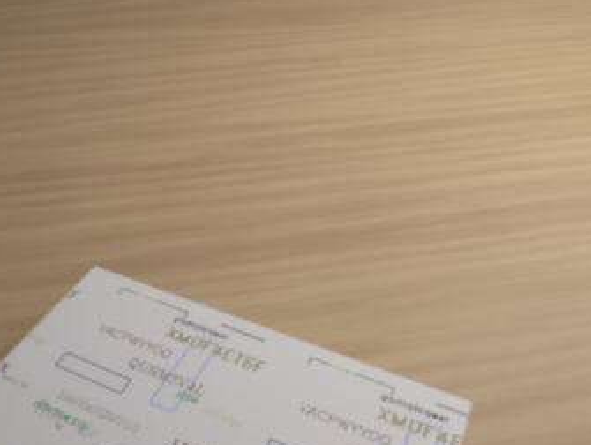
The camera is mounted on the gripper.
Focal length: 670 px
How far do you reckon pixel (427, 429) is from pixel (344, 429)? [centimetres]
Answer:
2.7cm.
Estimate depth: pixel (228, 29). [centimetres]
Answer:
54.8cm.
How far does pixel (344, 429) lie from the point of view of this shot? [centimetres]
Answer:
22.2cm.
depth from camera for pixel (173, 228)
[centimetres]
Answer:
34.3cm.
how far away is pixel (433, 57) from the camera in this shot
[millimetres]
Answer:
516mm.
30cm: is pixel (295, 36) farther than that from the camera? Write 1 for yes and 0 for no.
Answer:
1
